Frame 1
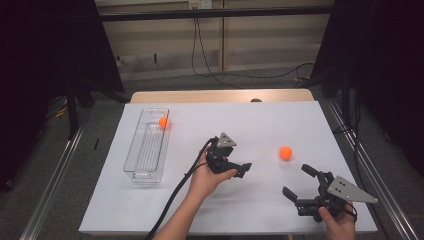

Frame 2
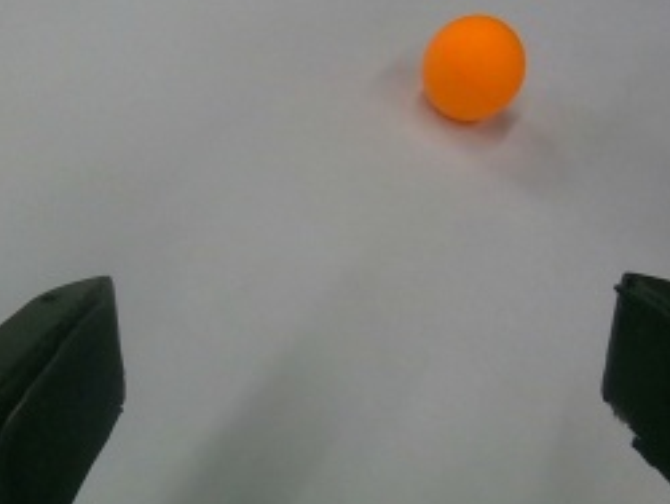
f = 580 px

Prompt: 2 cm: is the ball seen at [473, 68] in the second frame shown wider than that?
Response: yes

